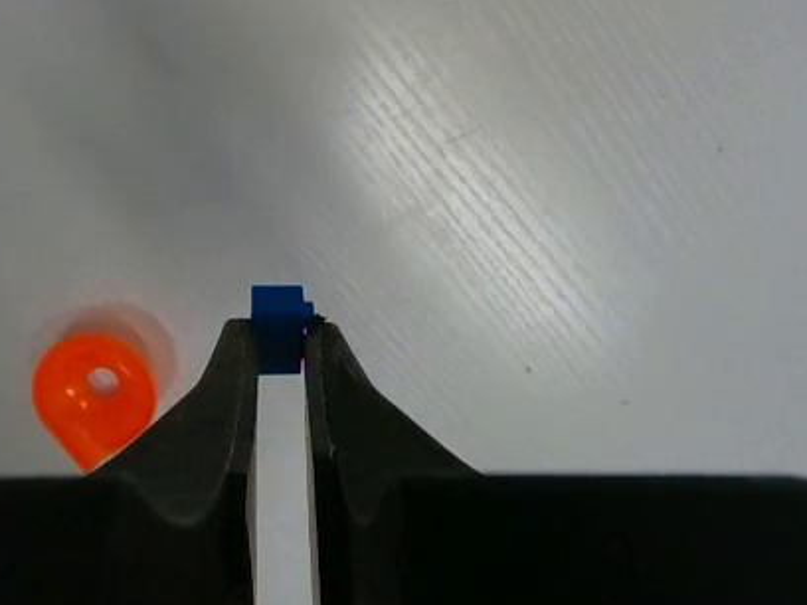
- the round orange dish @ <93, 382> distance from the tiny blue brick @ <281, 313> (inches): 7
